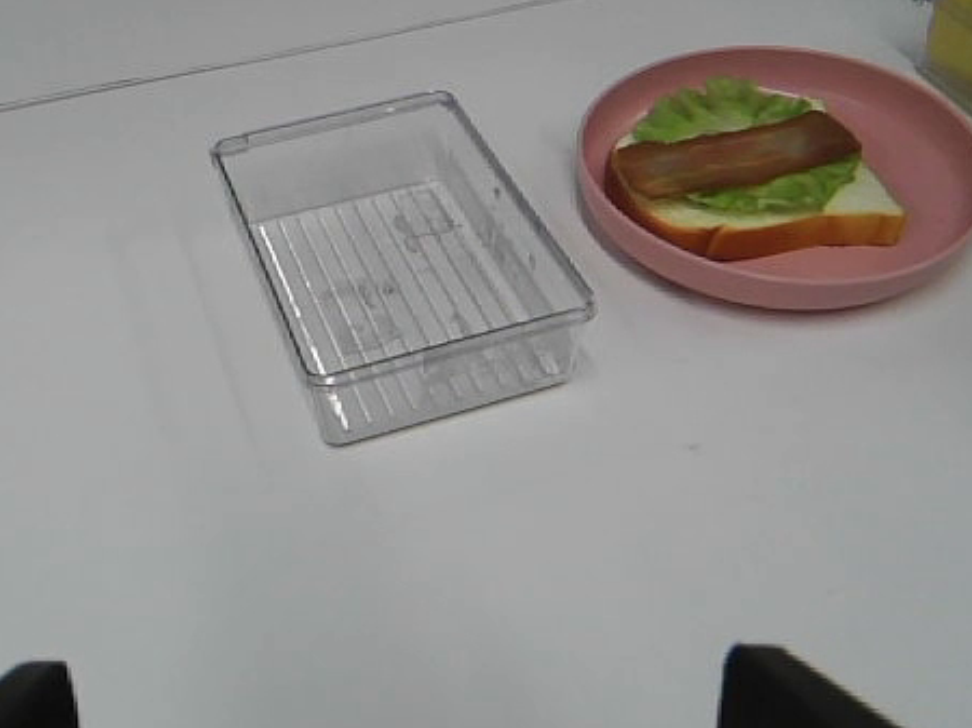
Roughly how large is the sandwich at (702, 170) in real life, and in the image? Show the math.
Real size ≈ 13.1 cm
Edges: (605, 180), (861, 156)
Apparent size = √((861 − 605)² + (180 − 156)²) = 257 px
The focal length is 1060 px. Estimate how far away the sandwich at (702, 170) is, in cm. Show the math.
Depth = focal length × real size / apparent size = 1060 × 13.1 / 257 = 54.0 cm
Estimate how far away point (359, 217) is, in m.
0.59
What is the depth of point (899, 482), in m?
0.45
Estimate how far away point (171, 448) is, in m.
0.48
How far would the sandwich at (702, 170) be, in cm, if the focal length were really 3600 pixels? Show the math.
Depth = focal length × real size / apparent size = 3600 × 13.1 / 257 = 183.5 cm
